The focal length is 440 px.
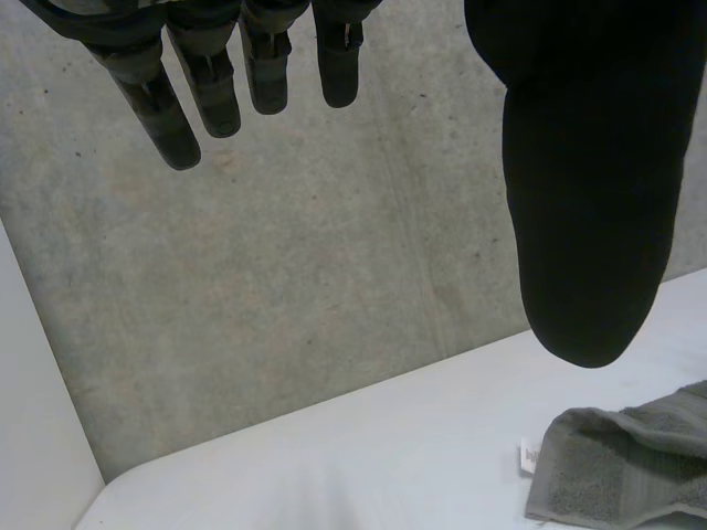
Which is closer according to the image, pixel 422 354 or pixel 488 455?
pixel 488 455

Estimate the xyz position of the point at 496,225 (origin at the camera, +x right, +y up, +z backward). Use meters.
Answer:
(0.239, 0.072, -0.728)

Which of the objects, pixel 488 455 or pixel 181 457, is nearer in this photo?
pixel 488 455

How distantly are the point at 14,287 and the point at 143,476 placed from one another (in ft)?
1.060

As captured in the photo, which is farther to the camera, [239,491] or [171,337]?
[171,337]

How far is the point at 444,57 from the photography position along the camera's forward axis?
68.8 cm

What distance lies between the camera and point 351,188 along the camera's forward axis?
68.3 cm

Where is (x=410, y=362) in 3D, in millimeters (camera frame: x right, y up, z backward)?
(93, -157, -723)

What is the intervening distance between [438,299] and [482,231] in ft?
0.448

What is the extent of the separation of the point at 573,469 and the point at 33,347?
2.207ft

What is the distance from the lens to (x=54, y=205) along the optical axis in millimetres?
619

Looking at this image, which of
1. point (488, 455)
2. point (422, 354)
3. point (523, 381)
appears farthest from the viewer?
point (422, 354)

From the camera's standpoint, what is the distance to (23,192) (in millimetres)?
611

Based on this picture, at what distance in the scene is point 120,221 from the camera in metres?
0.634

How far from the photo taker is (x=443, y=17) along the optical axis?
681mm

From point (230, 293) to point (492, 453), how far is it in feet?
1.400

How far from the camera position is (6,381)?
527 mm

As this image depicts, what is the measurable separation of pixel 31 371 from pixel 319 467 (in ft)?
1.330

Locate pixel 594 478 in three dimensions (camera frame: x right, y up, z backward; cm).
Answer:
(19.7, -17.2, -35.2)

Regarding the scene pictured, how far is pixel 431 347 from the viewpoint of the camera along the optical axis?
2.388 ft

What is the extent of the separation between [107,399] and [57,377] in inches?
2.95

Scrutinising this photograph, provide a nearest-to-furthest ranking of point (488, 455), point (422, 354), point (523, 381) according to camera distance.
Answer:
1. point (488, 455)
2. point (523, 381)
3. point (422, 354)

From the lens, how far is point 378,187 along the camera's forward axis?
690mm
